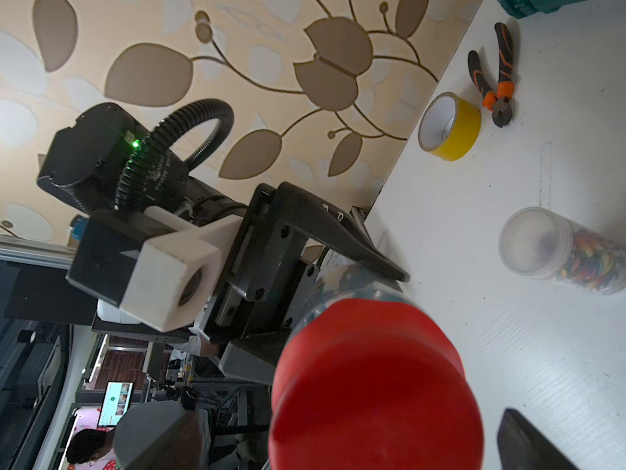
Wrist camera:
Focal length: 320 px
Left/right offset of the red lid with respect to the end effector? 0.9 cm right
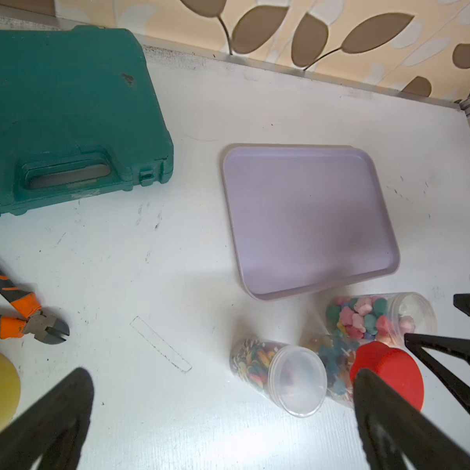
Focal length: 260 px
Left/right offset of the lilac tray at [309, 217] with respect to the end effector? 14.0 cm right
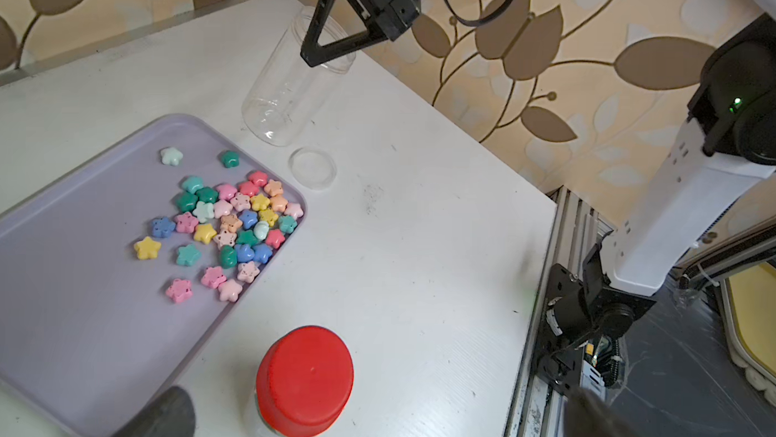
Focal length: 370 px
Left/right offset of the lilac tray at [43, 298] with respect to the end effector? 30.6 cm left
